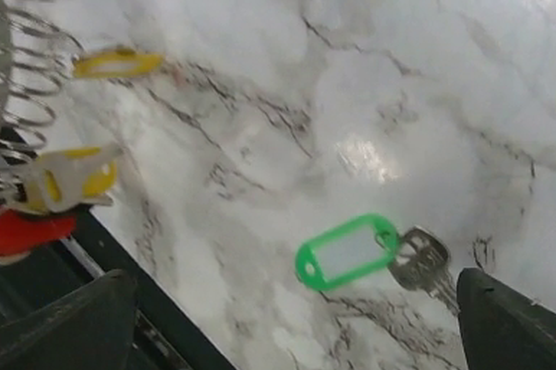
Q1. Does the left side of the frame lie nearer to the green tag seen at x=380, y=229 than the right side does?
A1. no

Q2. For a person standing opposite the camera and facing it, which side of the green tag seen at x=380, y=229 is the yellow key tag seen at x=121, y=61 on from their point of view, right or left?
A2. right

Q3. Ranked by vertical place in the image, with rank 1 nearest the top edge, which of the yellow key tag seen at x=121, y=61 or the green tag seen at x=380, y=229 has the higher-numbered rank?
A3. the green tag

